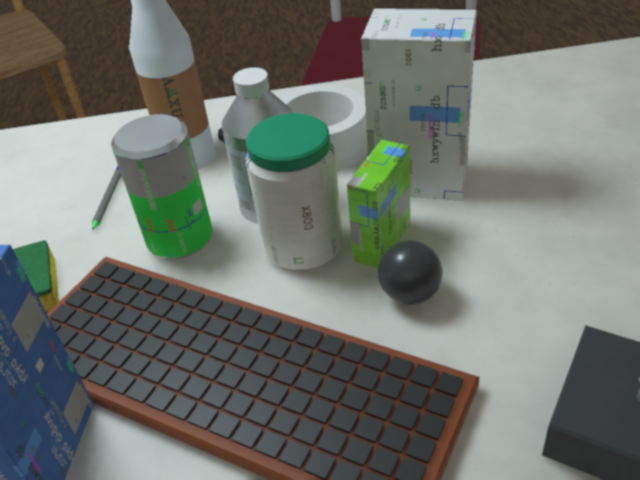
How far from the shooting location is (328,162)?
1.852ft

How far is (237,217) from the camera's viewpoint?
69.1 cm

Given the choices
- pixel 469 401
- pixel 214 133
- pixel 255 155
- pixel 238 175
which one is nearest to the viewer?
pixel 469 401

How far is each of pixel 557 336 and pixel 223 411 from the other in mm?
264

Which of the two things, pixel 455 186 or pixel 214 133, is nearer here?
pixel 455 186

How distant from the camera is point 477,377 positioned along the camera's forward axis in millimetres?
504

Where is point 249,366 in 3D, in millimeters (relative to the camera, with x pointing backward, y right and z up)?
(-528, -54, -97)

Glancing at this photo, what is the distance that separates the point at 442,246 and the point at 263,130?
195 mm

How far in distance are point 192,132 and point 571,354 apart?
43.4 centimetres

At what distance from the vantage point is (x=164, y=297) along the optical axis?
593 mm

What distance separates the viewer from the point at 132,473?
48.7 centimetres

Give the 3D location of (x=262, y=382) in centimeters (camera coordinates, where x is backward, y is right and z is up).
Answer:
(-51.4, -4.3, -10.6)

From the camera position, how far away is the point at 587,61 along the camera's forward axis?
2.814 ft

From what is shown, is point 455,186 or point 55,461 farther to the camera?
point 455,186

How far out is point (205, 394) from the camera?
515mm

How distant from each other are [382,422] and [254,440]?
8.9cm

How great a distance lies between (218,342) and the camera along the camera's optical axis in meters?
0.55

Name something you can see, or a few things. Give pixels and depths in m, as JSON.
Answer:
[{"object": "box", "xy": [379, 202], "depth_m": 0.570}, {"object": "pen", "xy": [106, 198], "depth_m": 0.722}]
